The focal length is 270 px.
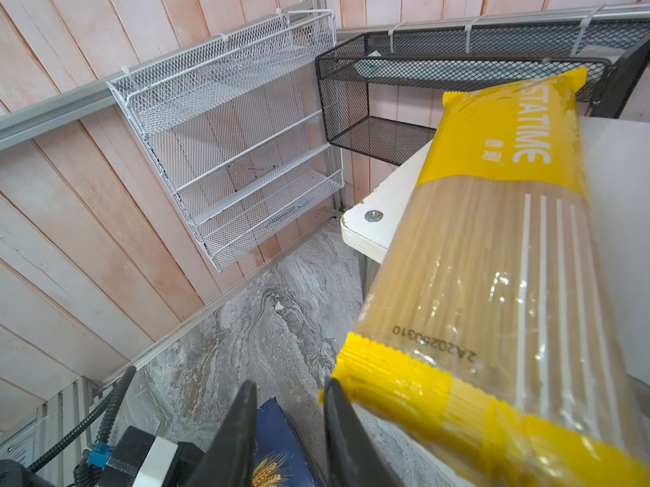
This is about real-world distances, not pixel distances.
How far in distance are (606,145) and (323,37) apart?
363 millimetres

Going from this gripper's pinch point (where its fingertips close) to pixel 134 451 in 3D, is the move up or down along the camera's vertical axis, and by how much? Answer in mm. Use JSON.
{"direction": "down", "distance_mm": 106}

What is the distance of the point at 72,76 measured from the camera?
0.335 m

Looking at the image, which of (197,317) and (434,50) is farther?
(197,317)

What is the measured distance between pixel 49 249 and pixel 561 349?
612 mm

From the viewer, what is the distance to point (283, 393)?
45.7 centimetres

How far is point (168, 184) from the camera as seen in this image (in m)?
0.350

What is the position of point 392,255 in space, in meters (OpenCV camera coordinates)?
(0.031, 0.005, 0.137)

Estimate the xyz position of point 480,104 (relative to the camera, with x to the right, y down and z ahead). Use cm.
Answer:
(11.4, -9.8, 22.2)

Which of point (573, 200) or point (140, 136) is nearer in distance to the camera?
point (573, 200)

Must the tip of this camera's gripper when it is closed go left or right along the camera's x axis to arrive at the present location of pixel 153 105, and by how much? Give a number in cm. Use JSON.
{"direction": "left", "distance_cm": 20.5}

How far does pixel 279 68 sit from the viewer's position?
1.333 ft

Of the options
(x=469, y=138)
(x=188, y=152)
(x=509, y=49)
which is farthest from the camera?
(x=188, y=152)

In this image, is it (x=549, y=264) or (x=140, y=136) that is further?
(x=140, y=136)

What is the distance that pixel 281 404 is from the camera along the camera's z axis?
0.445 meters

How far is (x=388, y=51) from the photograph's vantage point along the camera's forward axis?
44.0cm

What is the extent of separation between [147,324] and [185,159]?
363 mm

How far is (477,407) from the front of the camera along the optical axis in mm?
90

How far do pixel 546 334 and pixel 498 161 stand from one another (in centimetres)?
9.9

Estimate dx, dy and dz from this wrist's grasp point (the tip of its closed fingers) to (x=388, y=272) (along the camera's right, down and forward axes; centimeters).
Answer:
(4.2, -3.6, 3.5)

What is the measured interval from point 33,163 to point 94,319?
0.296 metres

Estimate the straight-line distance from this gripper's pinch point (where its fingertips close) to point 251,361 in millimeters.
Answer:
453

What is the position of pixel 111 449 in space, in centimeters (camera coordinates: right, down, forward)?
(-17.4, 15.8, 20.1)

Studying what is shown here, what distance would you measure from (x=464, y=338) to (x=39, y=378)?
0.737 meters

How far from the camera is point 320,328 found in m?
0.530

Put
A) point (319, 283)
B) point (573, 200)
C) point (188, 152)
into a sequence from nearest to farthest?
point (573, 200) < point (188, 152) < point (319, 283)

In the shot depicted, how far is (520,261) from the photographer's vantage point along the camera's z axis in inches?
4.82
